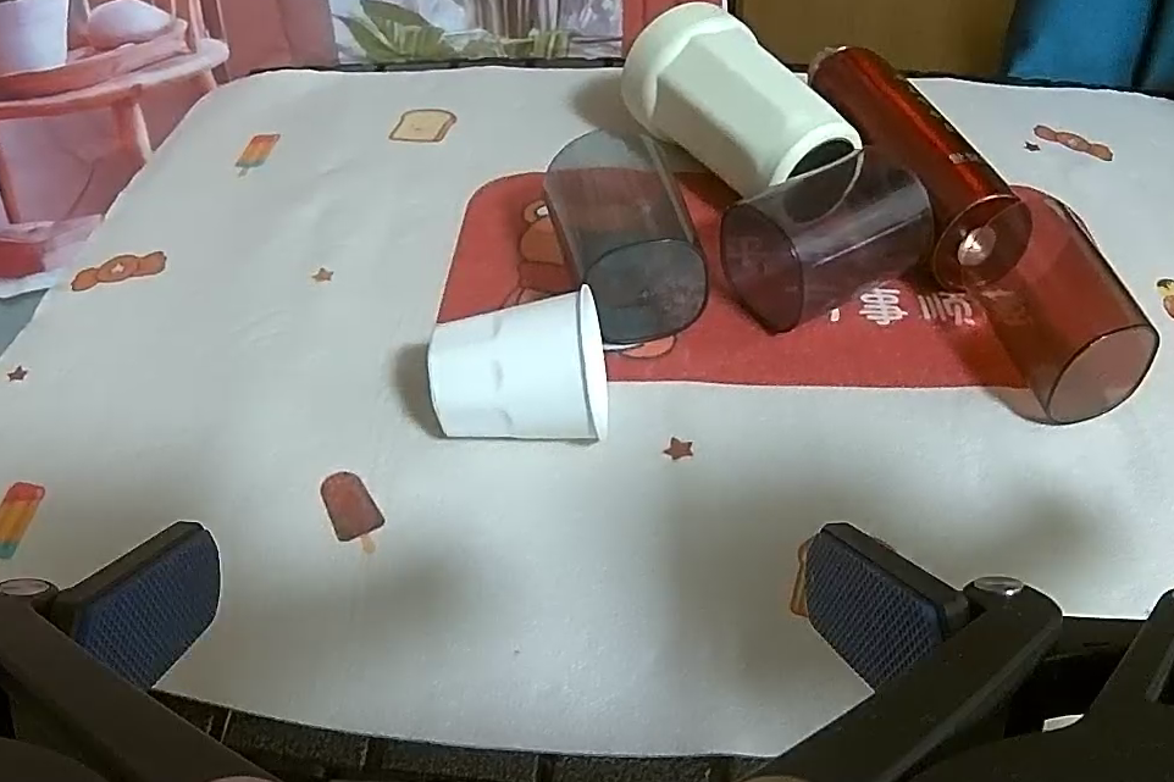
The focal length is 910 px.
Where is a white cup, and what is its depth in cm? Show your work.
Pixel: (520, 372)
Opposite edges: (510, 307), (523, 438)
Size in pixels = √((523 − 510)² + (438 − 307)²) = 132 px
True size ≈ 5.2 cm
Distance = focal length × true size / size in pixels = 910 × 5.2 / 132 = 35.8 cm
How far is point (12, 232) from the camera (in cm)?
90.9
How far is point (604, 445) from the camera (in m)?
0.371
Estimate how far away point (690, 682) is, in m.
0.288
